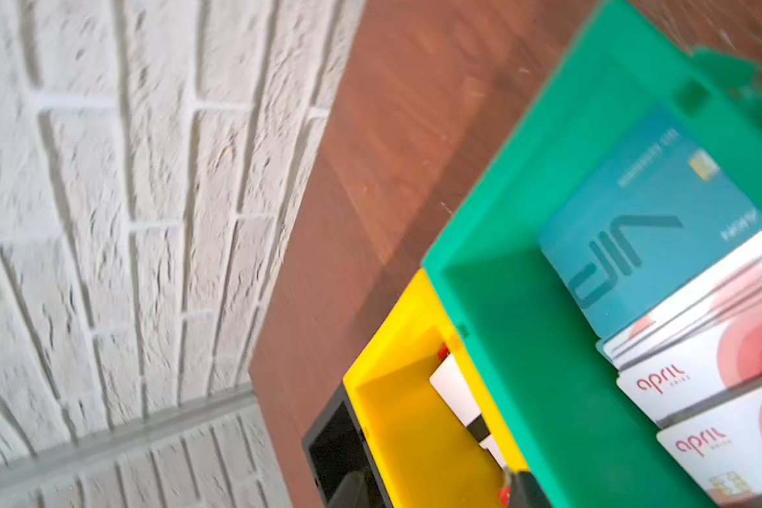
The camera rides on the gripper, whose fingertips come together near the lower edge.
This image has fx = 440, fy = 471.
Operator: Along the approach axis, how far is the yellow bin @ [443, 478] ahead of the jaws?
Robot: approx. 11.5 centimetres
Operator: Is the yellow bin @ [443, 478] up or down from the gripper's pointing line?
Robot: down
